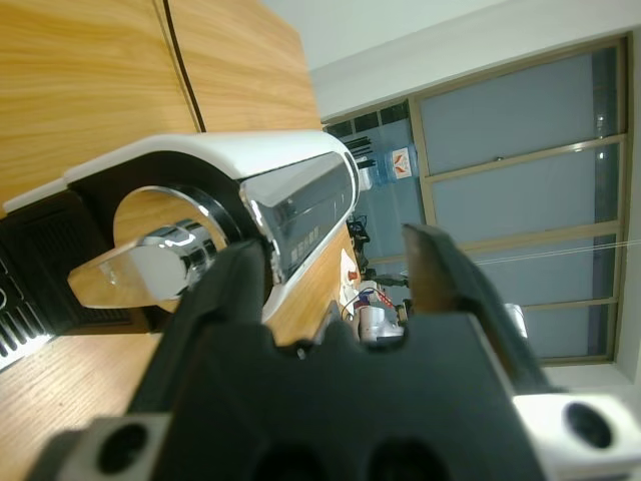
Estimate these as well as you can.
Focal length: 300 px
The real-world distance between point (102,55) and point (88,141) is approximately 10 cm.
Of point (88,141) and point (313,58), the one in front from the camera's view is point (88,141).
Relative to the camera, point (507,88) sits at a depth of 221 cm.
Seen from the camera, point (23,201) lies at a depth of 18 cm.
